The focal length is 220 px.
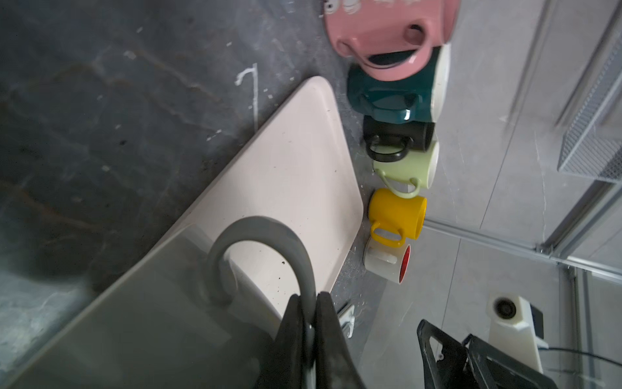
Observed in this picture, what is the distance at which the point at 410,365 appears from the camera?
66.9 cm

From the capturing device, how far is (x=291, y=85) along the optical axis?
0.713ft

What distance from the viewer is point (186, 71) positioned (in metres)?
0.141

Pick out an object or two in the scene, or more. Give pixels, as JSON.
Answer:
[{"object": "handle", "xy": [262, 232]}]

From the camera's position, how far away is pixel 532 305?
0.810ft

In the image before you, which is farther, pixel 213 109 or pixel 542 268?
pixel 542 268

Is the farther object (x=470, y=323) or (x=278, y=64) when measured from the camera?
(x=470, y=323)

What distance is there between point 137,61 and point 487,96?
1.981ft

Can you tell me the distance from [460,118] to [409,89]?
38.9cm

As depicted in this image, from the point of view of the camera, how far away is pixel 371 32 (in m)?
0.209

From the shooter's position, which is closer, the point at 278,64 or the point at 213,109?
the point at 213,109

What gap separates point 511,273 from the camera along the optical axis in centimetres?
71.1

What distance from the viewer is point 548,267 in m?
0.686

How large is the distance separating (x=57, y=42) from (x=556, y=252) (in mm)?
1029

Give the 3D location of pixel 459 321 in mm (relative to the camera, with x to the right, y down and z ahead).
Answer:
(452, 362, 687)

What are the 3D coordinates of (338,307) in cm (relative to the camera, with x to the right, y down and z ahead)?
(5.4, 20.6, 44.0)

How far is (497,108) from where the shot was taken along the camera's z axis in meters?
0.471

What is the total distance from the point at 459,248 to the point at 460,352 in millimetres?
678
